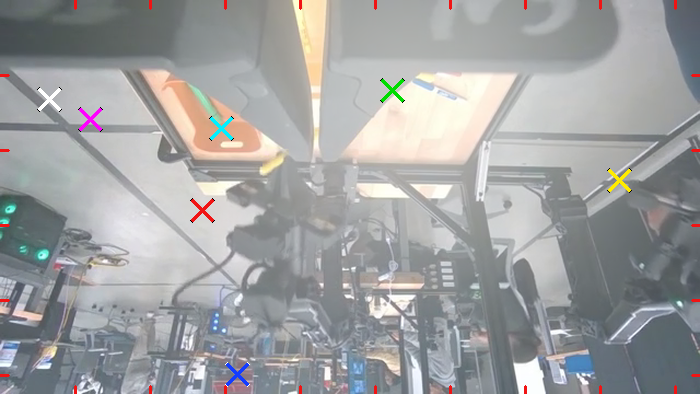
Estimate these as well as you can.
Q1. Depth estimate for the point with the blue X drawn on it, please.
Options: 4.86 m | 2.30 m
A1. 4.86 m

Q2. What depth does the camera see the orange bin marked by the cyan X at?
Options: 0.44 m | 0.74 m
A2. 0.74 m

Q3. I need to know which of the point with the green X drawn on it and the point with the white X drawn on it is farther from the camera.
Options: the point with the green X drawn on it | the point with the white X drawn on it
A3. the point with the white X drawn on it

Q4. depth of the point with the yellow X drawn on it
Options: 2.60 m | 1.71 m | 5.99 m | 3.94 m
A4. 2.60 m

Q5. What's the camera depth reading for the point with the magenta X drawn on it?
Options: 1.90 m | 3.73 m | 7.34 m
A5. 1.90 m

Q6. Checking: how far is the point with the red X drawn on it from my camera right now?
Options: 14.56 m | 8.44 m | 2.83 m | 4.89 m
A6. 2.83 m

